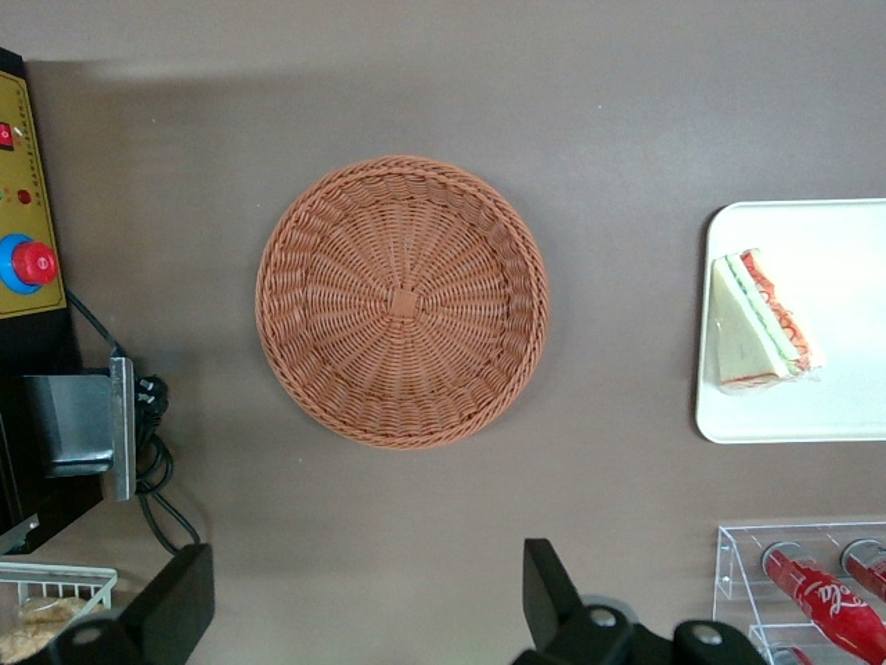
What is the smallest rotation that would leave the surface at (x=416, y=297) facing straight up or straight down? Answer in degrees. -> About 1°
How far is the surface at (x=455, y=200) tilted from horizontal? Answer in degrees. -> About 58°
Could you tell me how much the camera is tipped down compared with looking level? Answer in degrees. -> About 80°
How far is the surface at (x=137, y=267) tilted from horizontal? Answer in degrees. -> About 0°
